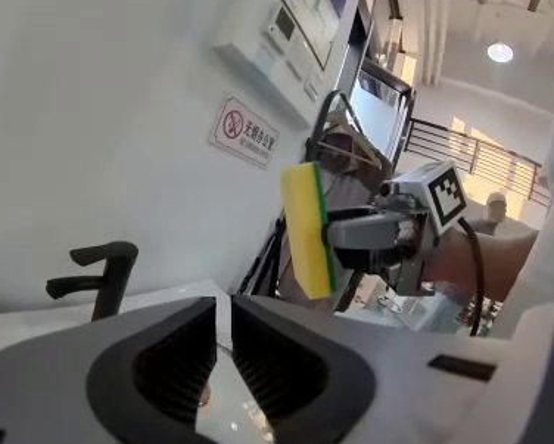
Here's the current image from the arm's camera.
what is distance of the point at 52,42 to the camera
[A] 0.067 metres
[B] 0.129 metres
B
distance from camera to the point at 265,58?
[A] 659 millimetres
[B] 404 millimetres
B
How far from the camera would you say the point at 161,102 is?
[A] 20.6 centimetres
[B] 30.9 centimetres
B
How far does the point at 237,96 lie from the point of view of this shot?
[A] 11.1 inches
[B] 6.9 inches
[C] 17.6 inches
C
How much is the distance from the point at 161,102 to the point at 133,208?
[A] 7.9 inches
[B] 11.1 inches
A
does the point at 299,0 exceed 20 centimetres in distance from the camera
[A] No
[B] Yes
B
